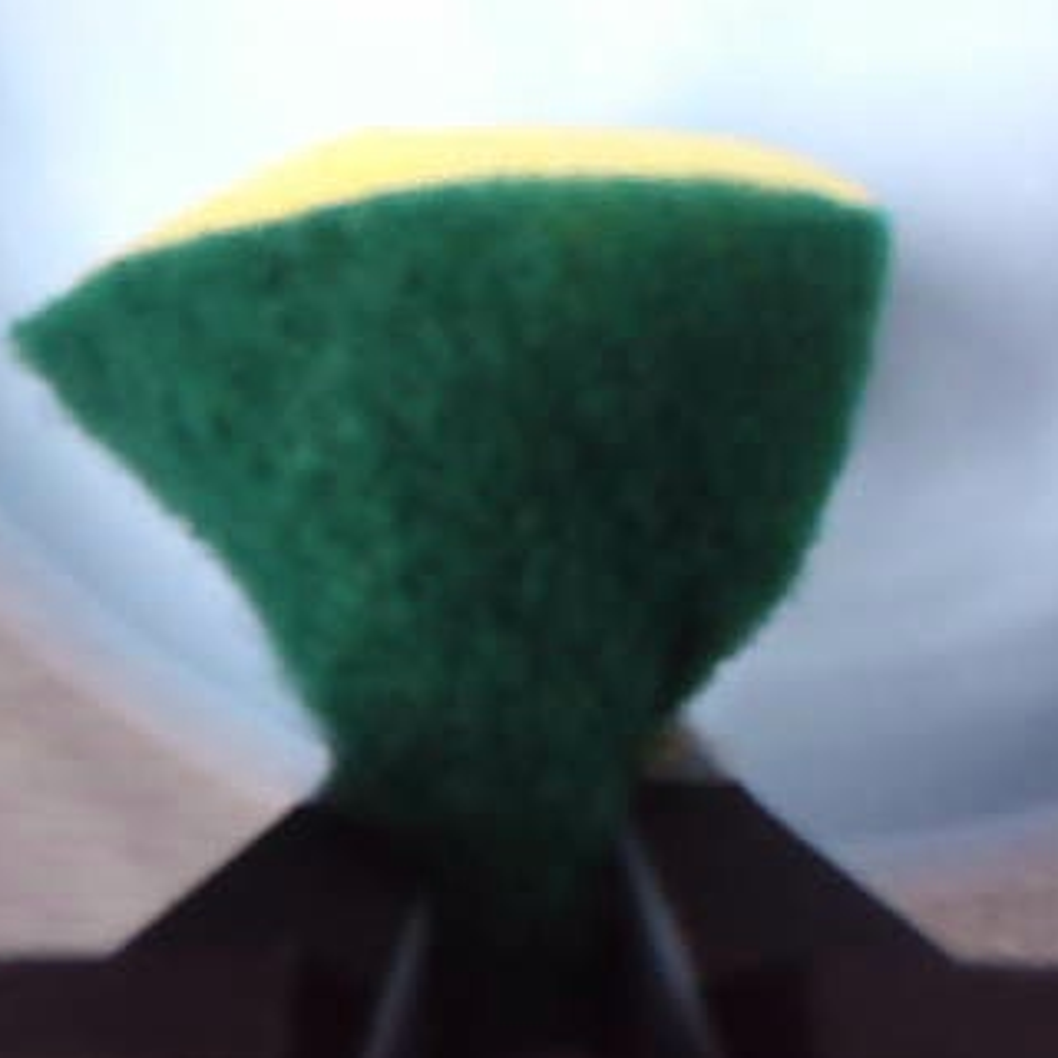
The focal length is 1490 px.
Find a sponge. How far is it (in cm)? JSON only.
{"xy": [500, 398], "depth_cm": 9.2}
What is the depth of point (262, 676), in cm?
22.9
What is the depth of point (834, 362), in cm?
10.6
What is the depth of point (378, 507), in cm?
9.2
